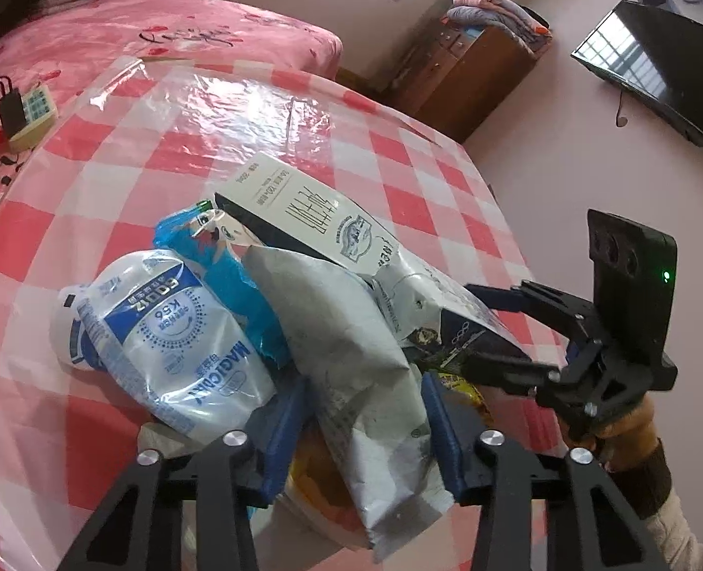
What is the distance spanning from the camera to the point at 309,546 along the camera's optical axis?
94mm

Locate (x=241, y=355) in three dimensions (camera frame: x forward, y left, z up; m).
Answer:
(0.114, 0.043, -0.027)

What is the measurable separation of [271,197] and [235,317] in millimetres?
90

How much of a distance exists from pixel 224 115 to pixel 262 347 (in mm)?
256

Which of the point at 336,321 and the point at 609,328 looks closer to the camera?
the point at 336,321

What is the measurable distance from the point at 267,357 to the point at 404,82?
2.20m

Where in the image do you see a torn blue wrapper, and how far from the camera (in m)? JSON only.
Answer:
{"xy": [233, 274], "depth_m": 0.130}

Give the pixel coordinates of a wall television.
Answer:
[671, 63]

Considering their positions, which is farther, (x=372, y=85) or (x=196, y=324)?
(x=372, y=85)

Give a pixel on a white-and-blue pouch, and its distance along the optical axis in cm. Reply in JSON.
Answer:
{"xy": [178, 341], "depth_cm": 10.0}

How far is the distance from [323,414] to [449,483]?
0.180 ft

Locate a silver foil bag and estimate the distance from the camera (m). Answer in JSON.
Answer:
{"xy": [364, 376], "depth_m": 0.100}

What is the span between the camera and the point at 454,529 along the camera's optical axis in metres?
0.14

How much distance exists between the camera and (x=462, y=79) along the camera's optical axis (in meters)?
1.15

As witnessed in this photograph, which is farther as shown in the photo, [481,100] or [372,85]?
[372,85]

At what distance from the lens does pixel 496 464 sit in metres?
0.06

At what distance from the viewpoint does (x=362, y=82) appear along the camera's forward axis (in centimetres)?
212.2

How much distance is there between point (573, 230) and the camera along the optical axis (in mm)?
697

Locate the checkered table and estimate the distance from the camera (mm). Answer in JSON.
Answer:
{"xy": [118, 184], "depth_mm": 167}

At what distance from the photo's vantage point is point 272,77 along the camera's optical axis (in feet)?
1.12

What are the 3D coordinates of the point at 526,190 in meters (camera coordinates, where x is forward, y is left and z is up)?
(0.920, -0.607, 0.341)

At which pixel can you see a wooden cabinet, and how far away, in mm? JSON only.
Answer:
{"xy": [470, 73], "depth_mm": 1120}

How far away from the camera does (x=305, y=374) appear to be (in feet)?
0.37
